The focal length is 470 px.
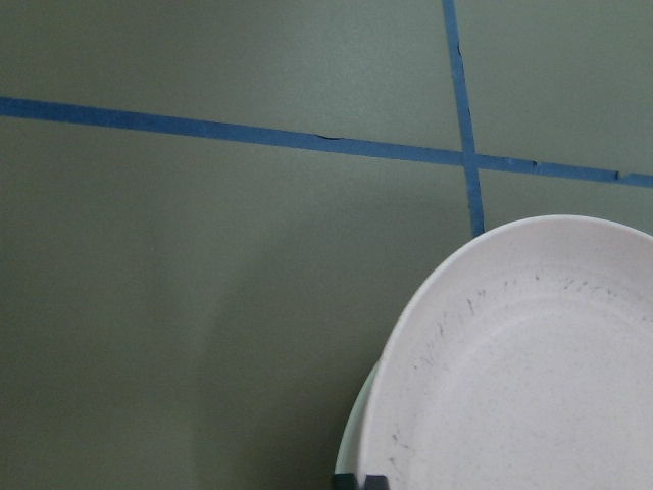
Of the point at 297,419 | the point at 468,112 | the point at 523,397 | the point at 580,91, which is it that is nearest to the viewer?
the point at 523,397

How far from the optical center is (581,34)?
368mm

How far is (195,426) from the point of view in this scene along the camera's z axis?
0.712 ft

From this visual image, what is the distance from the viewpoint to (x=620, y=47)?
1.244 feet

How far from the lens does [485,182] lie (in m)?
0.305

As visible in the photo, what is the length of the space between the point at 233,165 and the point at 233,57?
2.65 inches

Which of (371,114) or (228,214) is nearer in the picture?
(228,214)

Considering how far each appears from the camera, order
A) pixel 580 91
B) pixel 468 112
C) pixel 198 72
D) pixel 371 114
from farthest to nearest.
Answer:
pixel 580 91
pixel 468 112
pixel 371 114
pixel 198 72

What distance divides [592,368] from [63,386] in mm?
238

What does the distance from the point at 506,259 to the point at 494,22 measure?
22.1cm

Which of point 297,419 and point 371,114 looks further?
point 371,114

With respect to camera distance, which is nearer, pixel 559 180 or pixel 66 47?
pixel 66 47

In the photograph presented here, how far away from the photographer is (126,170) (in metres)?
0.237

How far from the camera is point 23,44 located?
0.785 feet

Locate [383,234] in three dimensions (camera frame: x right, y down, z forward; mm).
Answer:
(32, -8, 273)

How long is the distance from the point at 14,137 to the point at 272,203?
0.418 feet

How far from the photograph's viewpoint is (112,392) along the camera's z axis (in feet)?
0.691

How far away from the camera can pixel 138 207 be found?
234mm

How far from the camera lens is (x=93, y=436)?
20.4 centimetres

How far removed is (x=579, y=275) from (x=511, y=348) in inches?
1.89

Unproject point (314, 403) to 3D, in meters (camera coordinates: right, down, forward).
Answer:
(-0.006, 0.078, 0.236)

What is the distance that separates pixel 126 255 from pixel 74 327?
0.039 meters

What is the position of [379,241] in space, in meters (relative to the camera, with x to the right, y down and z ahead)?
(0.030, -0.004, 0.271)
